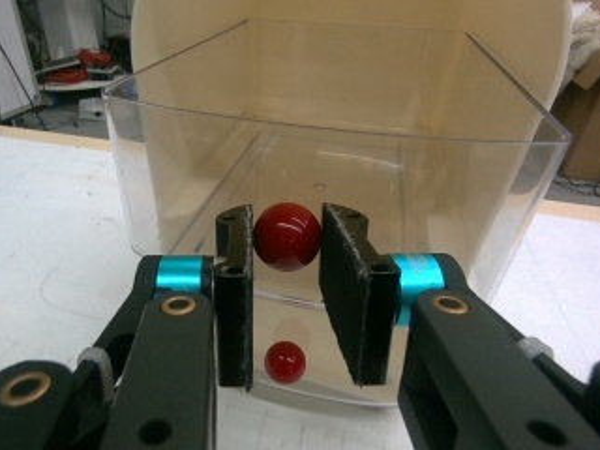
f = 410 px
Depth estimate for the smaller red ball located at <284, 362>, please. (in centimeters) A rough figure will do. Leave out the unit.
16
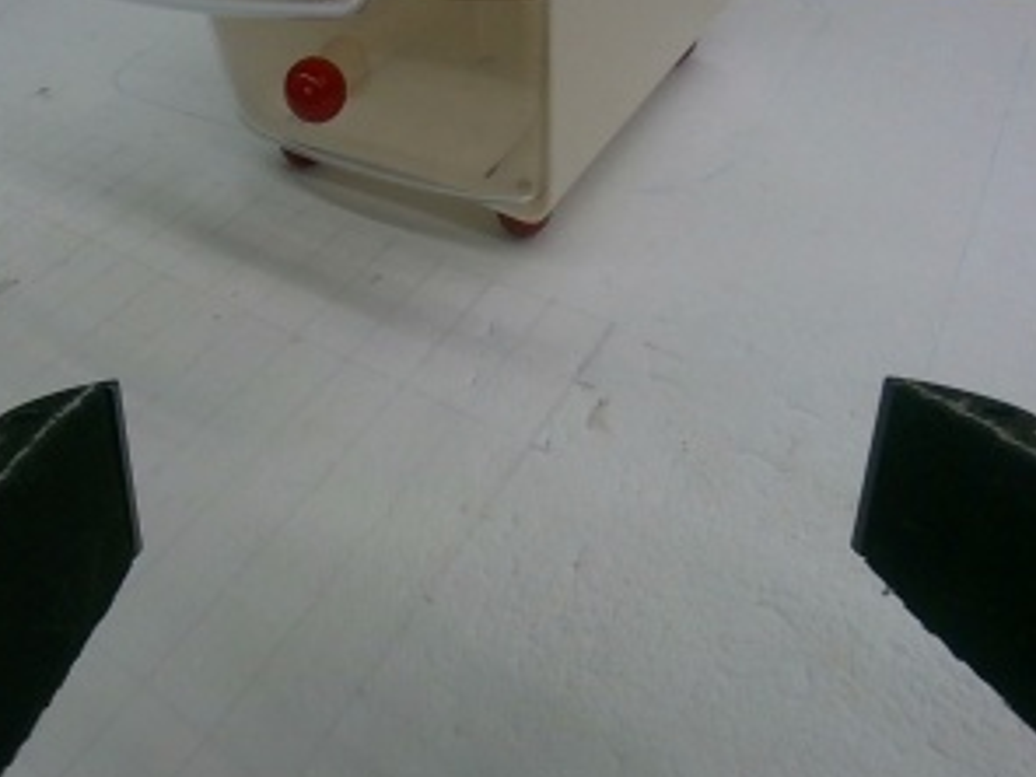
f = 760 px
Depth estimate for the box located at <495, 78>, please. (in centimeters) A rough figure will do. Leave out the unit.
19
